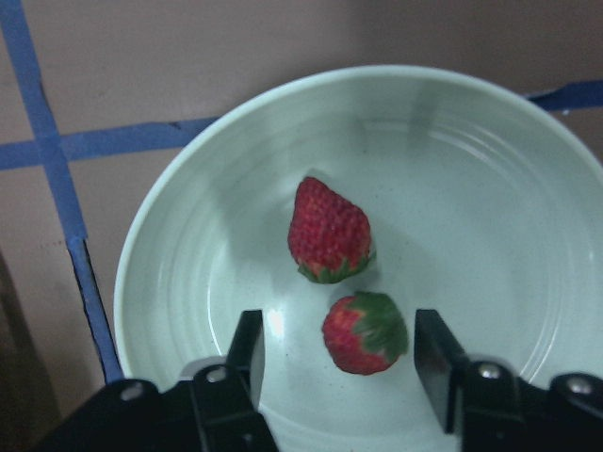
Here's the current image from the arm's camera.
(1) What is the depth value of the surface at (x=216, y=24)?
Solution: About 6.1in.
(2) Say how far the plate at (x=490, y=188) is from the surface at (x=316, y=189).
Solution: Close to 2.6in.
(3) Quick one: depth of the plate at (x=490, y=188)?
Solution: It's about 6.5in away.
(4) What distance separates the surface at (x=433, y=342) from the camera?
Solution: That's 5.2in.
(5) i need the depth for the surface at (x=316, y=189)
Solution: The surface at (x=316, y=189) sits about 6.2in away.
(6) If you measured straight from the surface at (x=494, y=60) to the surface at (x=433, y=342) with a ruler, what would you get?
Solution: Just about 4.0in.
